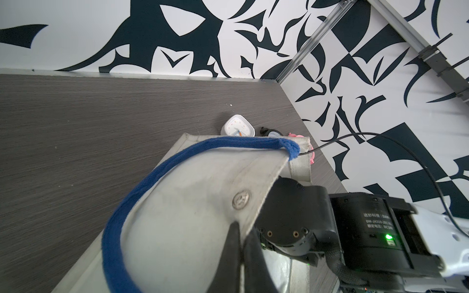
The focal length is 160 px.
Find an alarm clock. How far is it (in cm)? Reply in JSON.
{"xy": [237, 127], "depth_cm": 50.0}
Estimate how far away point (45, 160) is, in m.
0.276
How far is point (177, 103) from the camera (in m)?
0.477
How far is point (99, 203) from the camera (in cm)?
28.6
